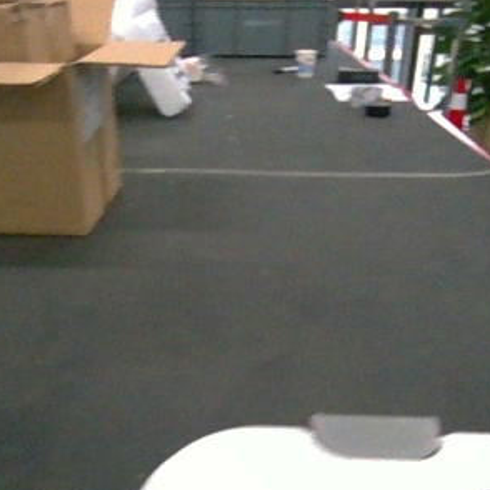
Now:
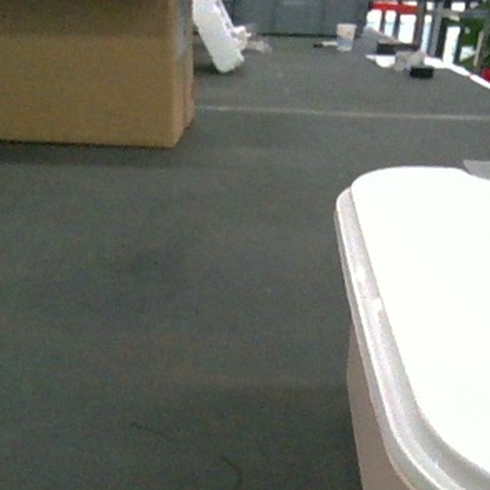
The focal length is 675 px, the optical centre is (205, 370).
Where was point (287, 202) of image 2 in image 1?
[195, 320]
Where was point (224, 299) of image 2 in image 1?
out of view
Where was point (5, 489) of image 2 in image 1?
out of view
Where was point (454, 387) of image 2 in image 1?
out of view
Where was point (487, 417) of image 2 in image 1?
out of view
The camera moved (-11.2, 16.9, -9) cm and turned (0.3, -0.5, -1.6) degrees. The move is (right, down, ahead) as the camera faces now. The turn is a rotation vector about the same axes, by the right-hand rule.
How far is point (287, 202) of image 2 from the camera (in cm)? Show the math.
Match in image 1: (195, 320)
Lens distortion: small
Corrected for the turn = (195, 320) rotated by (-0.3, 0.5, 1.6) degrees = (202, 323)
Shift in y = 323 - 202 = 121 px
Pixels from centre = 323 - 370 = -47 px
Depth = (focal length × move down - pixels from centre × move ahead) / shift = (675 × 16.9 - (-47) × (-9)) / 121 = (11407.5 - 423) / 121 = 10984.5 / 121 = 90.8 cm
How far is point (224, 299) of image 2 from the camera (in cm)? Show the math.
Match in image 1: out of view, so can't triangulate
Depth by eye ≈ 64.4 cm
